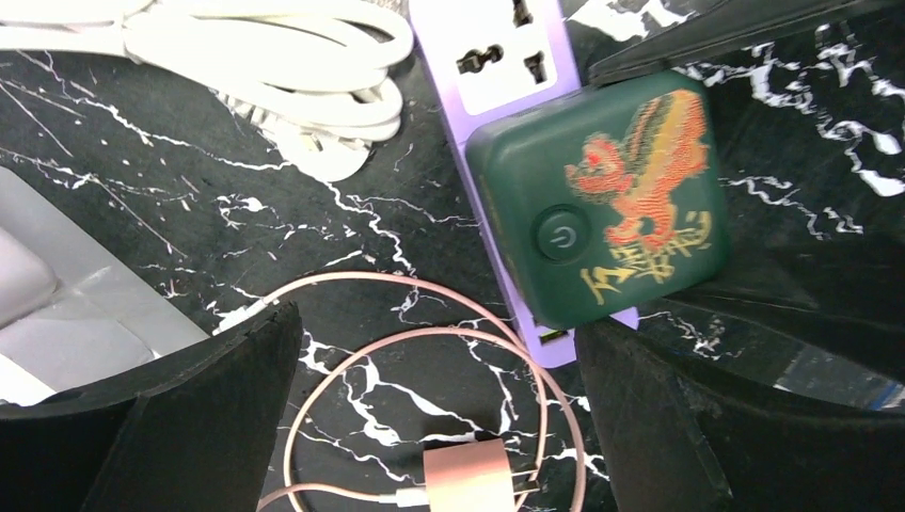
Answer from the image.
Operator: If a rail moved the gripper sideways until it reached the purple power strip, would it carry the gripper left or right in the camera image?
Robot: Right
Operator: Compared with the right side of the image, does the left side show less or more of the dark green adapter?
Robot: Less
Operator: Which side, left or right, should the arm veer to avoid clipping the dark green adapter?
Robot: Left
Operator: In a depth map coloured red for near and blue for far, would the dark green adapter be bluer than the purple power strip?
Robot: No
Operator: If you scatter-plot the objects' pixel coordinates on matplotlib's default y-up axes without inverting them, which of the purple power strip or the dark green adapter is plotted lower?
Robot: The dark green adapter
